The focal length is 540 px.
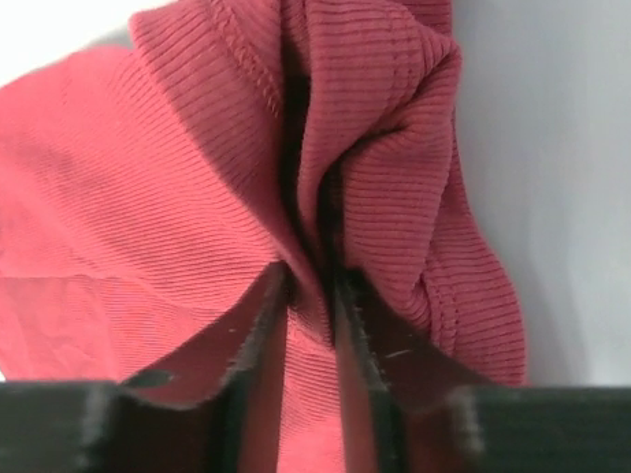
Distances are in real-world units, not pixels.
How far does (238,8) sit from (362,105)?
0.114 ft

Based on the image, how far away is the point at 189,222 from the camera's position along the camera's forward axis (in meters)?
0.171

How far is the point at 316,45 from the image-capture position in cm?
11.4

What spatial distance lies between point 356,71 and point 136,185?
0.096 metres

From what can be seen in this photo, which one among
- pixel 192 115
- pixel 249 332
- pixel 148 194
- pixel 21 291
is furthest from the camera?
pixel 21 291

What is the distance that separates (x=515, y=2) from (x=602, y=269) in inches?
2.63

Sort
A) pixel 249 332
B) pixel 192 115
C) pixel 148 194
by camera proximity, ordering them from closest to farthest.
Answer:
1. pixel 249 332
2. pixel 192 115
3. pixel 148 194

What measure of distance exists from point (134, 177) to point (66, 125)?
0.114 feet

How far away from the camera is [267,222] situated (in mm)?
141

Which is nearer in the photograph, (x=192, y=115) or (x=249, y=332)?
(x=249, y=332)

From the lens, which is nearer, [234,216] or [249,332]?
[249,332]

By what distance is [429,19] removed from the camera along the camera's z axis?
12.7cm

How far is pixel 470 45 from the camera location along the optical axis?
132 mm

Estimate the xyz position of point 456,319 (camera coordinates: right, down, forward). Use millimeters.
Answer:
(34, 21, 132)

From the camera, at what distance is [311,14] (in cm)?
11.4

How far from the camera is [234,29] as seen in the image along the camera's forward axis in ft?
0.397

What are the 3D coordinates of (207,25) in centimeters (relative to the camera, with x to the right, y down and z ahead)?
(-2.5, -4.7, 12.1)

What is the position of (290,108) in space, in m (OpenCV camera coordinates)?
(-0.007, -0.032, 0.136)

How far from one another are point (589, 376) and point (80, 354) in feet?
0.737

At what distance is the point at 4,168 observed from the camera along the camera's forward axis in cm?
21.6

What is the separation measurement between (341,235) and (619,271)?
0.068 metres

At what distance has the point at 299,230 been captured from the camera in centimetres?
14.3

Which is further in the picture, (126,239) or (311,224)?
(126,239)
